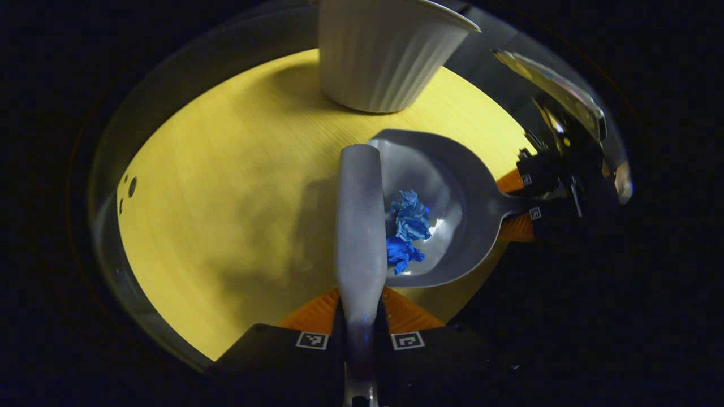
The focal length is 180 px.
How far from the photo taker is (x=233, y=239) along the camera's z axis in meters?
0.200

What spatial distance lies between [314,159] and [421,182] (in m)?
0.150

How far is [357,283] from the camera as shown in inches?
4.20

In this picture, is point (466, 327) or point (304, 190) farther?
point (304, 190)

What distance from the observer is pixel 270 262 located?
0.666 feet

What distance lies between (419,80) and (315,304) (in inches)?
11.68

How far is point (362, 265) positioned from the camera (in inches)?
4.38

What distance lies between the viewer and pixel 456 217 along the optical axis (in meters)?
0.216

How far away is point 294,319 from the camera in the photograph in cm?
8.7

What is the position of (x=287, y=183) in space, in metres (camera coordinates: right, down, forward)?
(-0.102, -0.036, 0.231)

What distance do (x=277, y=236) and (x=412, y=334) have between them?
0.200 meters

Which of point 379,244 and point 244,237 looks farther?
point 244,237

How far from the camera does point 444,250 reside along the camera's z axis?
0.673 ft

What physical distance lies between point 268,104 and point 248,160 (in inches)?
5.84

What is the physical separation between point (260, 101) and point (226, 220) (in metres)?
0.269

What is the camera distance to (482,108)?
27.5 centimetres

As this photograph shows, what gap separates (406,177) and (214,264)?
1.027ft

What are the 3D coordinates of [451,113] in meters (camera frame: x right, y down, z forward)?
(0.163, -0.193, 0.259)

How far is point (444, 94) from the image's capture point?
27.6 cm

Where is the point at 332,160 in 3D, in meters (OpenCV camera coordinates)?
(-0.039, -0.071, 0.238)

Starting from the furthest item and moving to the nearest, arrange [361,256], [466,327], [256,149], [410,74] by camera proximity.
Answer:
[256,149] → [410,74] → [361,256] → [466,327]

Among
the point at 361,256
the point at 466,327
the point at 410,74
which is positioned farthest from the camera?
the point at 410,74

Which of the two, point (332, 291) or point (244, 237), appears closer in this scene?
point (332, 291)
